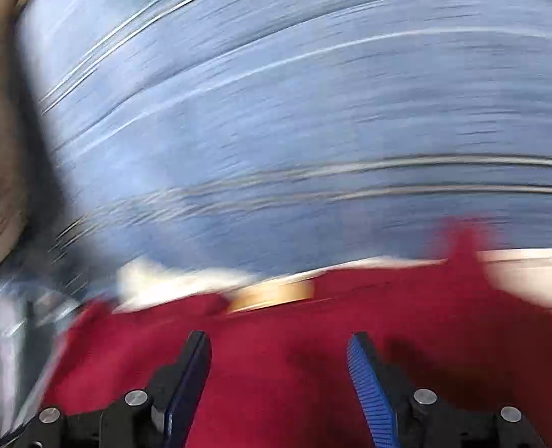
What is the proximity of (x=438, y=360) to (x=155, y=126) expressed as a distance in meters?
0.219

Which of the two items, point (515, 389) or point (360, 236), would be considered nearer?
point (515, 389)

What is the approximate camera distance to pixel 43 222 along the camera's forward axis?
349 mm

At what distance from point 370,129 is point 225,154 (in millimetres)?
89

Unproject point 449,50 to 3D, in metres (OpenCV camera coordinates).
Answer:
(0.080, -0.083, 0.112)

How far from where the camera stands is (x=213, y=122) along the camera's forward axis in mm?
184

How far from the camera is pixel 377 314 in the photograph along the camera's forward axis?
125 mm

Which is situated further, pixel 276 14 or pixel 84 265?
pixel 84 265

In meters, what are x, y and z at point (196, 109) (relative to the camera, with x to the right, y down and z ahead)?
(-0.050, -0.074, 0.186)

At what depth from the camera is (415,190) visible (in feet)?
0.485

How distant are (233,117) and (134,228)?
14.3cm

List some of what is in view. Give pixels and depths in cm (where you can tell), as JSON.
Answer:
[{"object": "label", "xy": [270, 295], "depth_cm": 18.5}, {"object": "red shirt", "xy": [270, 440]}, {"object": "blue cover", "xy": [346, 111], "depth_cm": 14.8}]

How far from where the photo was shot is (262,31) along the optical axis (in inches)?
5.88

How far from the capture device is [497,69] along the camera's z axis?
10.4 centimetres

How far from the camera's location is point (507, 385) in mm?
82

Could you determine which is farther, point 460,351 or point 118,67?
point 118,67

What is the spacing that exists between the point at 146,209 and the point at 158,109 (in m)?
0.083

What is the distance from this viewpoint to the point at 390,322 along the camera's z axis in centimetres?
11.9
